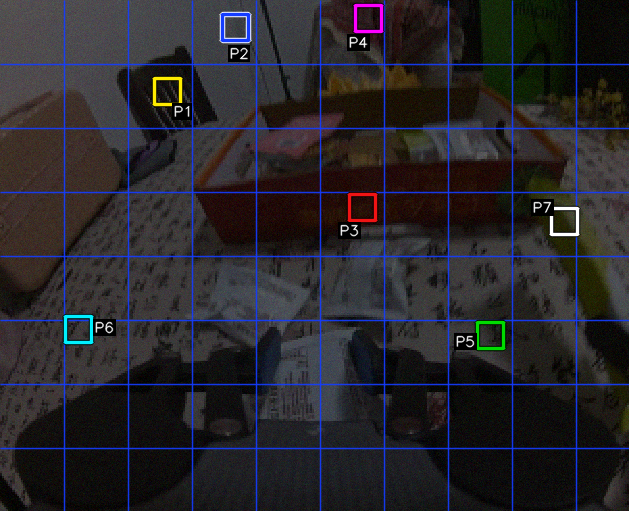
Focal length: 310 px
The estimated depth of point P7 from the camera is 12.8 cm.
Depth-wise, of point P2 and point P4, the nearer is point P4.
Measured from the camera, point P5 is 17.8 cm away.
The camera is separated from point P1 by 84.7 cm.
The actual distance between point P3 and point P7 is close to 15.9 cm.
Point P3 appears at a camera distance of 25.2 cm.
